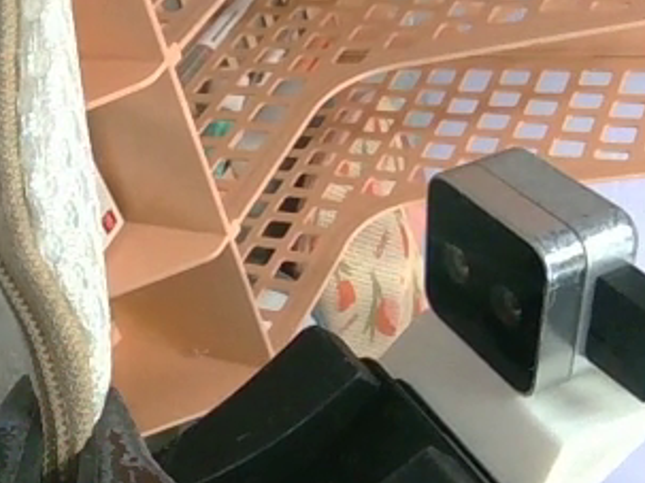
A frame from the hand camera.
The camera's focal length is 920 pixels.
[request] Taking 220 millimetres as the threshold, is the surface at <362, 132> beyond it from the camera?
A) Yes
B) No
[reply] A) Yes
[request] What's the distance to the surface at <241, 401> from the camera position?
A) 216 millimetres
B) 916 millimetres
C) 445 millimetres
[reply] A) 216 millimetres
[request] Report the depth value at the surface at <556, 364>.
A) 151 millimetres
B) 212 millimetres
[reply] B) 212 millimetres
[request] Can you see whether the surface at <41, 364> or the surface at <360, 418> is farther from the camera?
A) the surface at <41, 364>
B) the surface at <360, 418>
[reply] B) the surface at <360, 418>
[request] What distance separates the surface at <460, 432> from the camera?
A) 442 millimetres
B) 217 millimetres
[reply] B) 217 millimetres
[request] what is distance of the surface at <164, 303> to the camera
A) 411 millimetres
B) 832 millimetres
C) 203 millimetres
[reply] A) 411 millimetres
